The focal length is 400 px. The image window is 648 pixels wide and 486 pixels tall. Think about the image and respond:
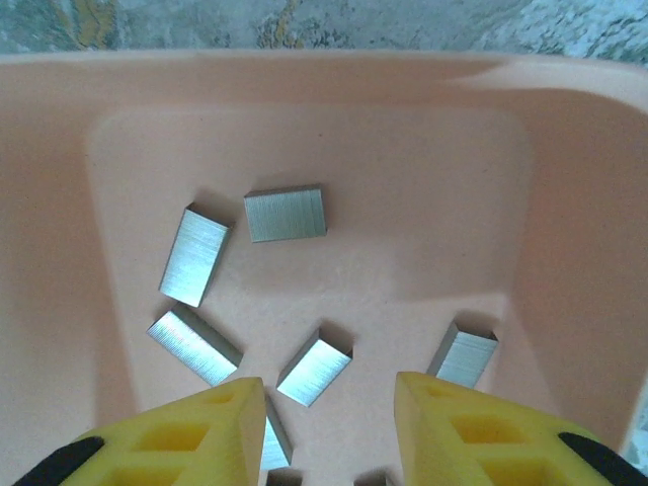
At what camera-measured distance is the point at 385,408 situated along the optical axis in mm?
128

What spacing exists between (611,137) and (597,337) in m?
0.04

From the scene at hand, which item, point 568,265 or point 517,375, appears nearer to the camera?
point 568,265

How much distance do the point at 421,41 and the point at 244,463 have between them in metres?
0.10

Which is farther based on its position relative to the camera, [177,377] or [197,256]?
[177,377]

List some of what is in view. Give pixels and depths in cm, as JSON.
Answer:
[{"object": "shallow salmon-orange tray", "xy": [567, 203], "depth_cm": 8.4}]

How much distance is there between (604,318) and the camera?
0.244ft

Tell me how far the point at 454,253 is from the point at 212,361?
0.252ft

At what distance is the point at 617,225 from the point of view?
70mm

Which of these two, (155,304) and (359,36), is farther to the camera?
(155,304)

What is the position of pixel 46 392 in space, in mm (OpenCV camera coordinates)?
(-70, 37, 98)

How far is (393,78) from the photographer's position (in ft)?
0.20

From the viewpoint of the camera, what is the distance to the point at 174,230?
0.11m

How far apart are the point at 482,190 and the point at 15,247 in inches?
4.36

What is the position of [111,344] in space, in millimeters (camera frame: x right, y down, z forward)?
(-65, 31, 119)

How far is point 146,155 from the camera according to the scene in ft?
0.33

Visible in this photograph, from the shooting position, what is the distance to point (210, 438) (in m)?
0.06

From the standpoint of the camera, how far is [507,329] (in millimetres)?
112
